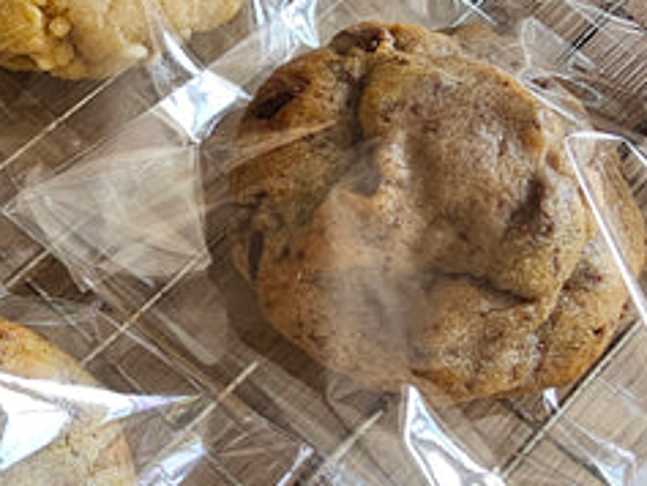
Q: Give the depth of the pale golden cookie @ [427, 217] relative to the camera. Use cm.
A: approximately 39.2 centimeters
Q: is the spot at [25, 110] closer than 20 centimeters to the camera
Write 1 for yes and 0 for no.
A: 0
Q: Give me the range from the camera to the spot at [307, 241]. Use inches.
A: approximately 15.5 inches
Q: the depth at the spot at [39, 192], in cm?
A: approximately 42.3 centimeters
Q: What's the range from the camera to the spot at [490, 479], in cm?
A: approximately 39.9 centimeters
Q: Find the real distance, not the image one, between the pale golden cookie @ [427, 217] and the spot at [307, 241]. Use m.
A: approximately 0.025 meters
